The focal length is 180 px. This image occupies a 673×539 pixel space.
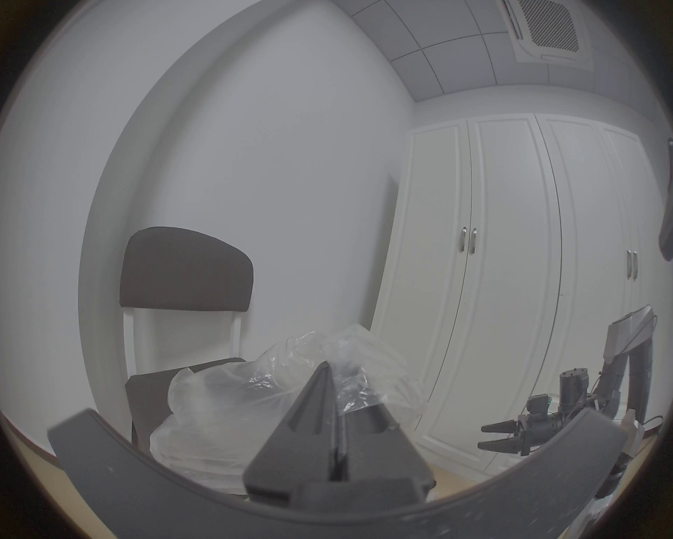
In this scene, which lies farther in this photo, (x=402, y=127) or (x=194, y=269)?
(x=402, y=127)

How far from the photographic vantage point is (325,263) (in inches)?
36.79

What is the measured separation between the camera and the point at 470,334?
60.2cm

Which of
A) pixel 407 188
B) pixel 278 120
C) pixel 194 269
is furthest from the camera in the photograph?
pixel 407 188

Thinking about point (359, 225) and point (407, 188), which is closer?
point (407, 188)

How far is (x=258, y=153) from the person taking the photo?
23.77 inches

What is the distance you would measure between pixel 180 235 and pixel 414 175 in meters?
1.077

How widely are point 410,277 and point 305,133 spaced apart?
0.851 metres

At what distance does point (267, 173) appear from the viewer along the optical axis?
64.6 centimetres

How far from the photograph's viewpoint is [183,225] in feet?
1.542

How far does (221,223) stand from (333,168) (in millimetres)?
620

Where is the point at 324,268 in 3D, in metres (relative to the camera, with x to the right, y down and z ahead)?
(-0.063, -0.008, 0.927)

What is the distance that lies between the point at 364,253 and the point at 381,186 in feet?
1.695

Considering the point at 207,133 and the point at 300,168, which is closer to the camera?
the point at 207,133

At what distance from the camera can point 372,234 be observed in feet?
3.898

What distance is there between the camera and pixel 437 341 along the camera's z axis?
2.255ft

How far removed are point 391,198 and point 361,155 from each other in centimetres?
43.7

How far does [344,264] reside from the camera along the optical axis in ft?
3.376

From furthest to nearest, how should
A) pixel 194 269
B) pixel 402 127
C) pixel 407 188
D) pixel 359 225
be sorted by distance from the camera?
pixel 402 127, pixel 359 225, pixel 407 188, pixel 194 269

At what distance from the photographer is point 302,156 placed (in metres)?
0.744

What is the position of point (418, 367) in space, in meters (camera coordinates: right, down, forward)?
(0.372, 0.440, 0.718)

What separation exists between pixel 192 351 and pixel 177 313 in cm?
15.7

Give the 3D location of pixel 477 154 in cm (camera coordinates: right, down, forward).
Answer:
(69.1, -56.4, 64.9)
